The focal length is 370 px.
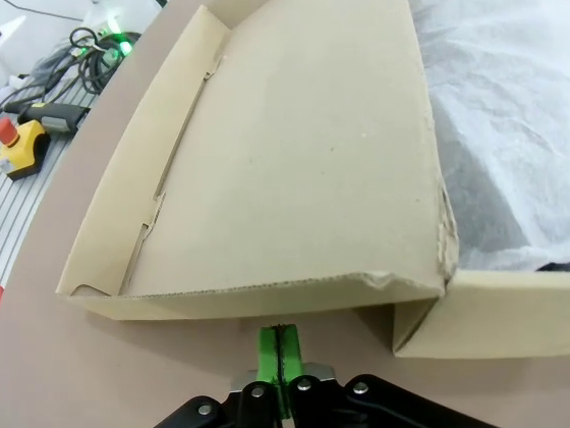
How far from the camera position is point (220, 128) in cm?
25.4

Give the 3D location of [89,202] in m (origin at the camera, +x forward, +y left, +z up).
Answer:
(0.290, 0.169, 0.010)

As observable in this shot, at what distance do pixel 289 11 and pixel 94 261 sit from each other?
249mm

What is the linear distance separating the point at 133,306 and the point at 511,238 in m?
0.17

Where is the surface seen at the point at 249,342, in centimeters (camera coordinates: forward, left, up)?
(21.2, 2.1, -7.7)

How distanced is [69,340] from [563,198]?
308mm

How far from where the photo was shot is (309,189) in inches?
5.61

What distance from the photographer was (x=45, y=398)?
20.4 cm

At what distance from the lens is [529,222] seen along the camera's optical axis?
0.12 metres

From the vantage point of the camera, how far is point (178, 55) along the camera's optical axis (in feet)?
1.06

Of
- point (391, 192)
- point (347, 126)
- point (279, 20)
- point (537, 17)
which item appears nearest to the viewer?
point (391, 192)

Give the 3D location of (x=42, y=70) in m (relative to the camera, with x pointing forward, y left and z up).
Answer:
(0.718, 0.590, 0.348)

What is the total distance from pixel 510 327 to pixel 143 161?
26.3 cm

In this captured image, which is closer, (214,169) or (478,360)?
(478,360)

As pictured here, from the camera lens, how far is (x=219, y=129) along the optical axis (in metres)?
0.26

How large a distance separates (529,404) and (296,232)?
178mm

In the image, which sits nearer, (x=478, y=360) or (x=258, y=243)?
(x=258, y=243)

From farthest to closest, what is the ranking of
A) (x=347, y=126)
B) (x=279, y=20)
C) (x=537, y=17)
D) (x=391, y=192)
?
(x=279, y=20) → (x=537, y=17) → (x=347, y=126) → (x=391, y=192)

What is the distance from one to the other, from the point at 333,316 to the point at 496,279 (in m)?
0.13

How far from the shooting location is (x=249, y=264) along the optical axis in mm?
148

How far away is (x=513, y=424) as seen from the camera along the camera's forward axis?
160mm

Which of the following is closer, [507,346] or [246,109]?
[507,346]

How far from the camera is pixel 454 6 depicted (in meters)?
0.21
